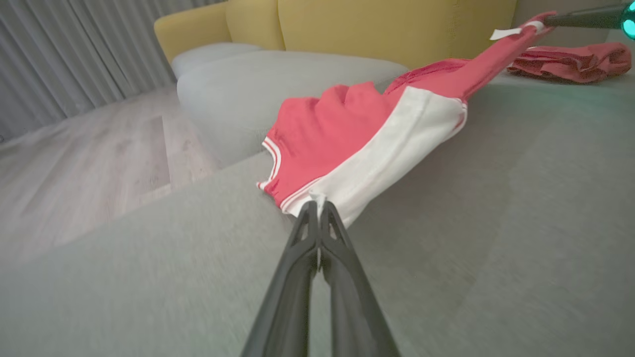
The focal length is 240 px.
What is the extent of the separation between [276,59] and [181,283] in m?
0.946

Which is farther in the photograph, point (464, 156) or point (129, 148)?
point (129, 148)

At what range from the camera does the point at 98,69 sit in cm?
253.4

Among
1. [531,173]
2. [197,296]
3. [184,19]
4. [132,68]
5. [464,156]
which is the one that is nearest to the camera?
[197,296]

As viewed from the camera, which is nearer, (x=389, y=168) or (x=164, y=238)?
(x=389, y=168)

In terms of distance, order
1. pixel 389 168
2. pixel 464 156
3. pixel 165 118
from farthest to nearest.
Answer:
pixel 165 118
pixel 464 156
pixel 389 168

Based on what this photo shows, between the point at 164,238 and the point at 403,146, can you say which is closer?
the point at 403,146

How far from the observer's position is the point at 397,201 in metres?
0.211

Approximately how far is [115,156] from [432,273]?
5.960 feet

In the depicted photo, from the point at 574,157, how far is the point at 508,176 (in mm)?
76

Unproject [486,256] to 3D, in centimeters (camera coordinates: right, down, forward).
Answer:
(11.5, 4.6, 16.1)

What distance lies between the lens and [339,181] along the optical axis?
136mm

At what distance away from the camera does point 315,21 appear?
1080 millimetres

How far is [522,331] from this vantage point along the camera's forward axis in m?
0.127

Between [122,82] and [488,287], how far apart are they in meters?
3.698

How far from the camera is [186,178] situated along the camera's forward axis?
1060 mm

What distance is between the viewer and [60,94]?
2.458 m

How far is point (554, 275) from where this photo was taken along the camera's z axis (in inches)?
5.71

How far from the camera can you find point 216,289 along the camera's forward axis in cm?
17.6

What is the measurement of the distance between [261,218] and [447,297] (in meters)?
0.158

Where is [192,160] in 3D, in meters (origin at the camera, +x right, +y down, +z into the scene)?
(-0.620, -0.142, 1.190)

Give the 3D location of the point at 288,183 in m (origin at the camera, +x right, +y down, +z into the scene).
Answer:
(-0.028, -0.006, 0.234)

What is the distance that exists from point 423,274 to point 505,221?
8.0cm
